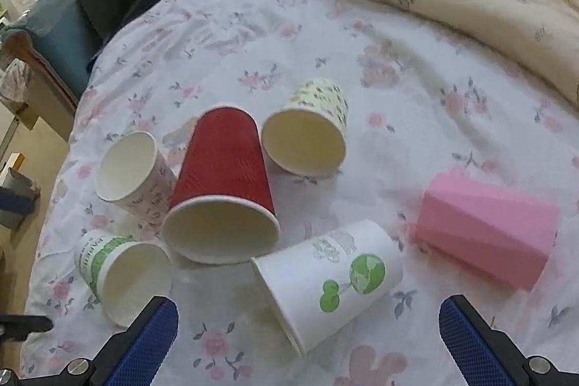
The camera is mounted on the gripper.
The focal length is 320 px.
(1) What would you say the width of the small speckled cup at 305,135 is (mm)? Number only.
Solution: 65
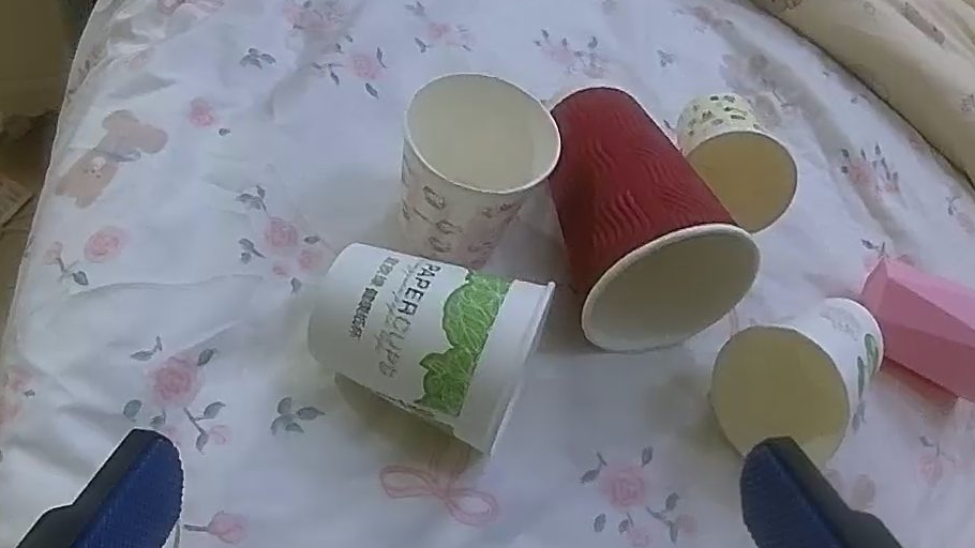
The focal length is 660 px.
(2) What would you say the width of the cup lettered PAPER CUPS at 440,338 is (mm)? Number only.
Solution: 56
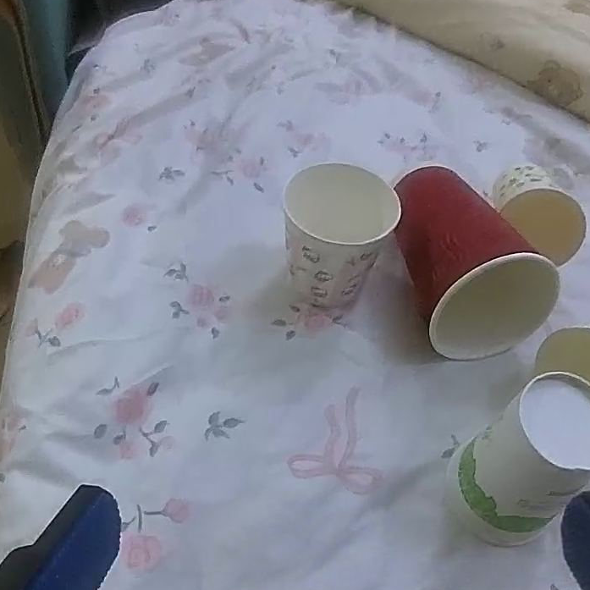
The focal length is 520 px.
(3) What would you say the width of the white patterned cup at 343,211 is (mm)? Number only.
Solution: 60
